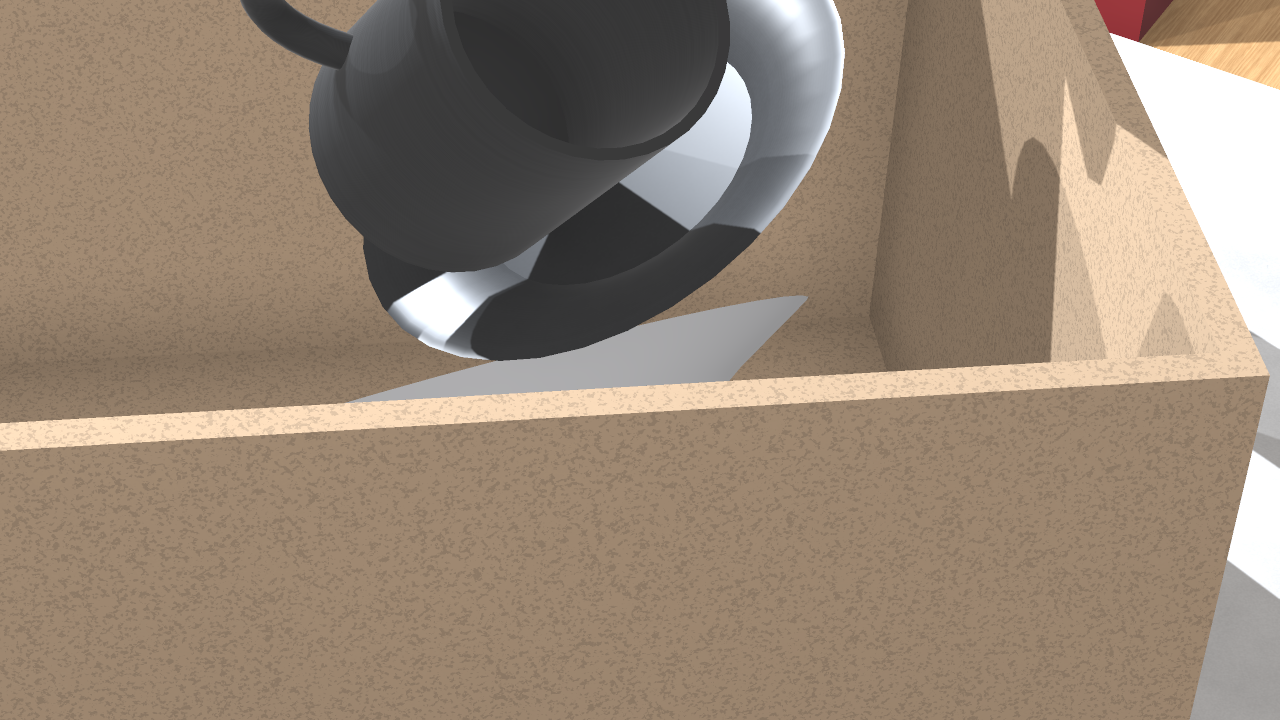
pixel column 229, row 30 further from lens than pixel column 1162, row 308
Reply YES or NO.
YES
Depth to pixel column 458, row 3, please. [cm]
around 83.3 centimetres
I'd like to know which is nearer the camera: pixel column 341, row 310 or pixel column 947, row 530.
pixel column 947, row 530
